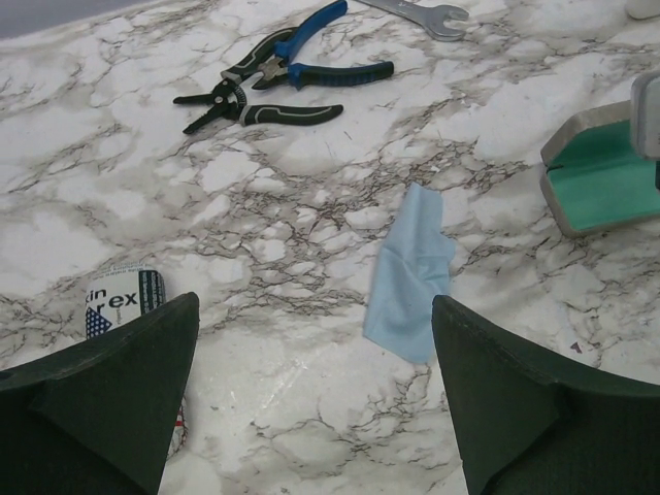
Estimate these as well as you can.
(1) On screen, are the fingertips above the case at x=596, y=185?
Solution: no
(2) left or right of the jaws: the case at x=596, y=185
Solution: right
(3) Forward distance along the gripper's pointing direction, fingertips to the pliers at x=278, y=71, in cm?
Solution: 32.9
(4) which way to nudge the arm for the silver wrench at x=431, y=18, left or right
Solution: right
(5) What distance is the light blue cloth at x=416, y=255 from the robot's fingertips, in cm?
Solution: 20.4
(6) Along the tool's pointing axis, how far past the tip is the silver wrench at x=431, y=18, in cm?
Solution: 40.5
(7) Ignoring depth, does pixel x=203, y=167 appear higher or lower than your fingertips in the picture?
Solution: higher
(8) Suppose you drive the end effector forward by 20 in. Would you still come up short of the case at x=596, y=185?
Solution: no
